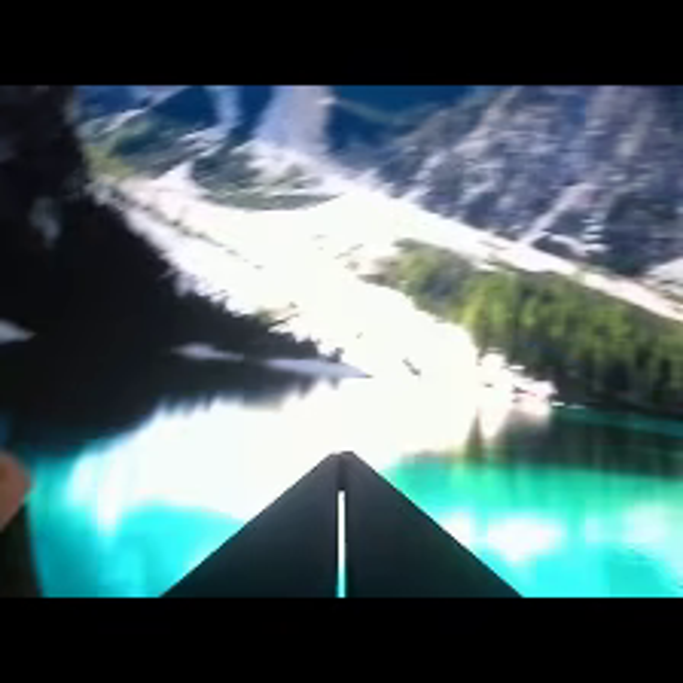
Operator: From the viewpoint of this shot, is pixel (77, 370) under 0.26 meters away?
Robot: No.
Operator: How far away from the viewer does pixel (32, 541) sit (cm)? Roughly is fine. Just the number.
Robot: 55
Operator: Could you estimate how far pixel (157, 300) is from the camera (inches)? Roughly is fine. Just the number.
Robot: 24
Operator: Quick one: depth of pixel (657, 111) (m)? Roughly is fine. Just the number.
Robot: 0.65
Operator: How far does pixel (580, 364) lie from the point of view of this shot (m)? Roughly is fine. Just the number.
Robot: 0.58
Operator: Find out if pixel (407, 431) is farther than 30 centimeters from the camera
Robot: Yes.
